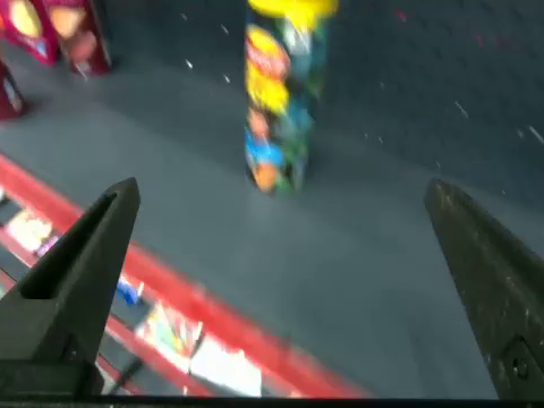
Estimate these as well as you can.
Verify: the green-and-black can at (280, 102) has smaller depth from the camera than point (178, 79). Write 1 for yes and 0 for no.
1

Please tell me the depth of point (394, 184) as seen from the camera. Answer in cm. Leave out the unit.
44.9

Give me the depth of point (474, 79). Answer in cm. Leave out the unit.
39.6

Report the depth value at point (283, 305). Answer in cm. Leave out the unit.
33.2

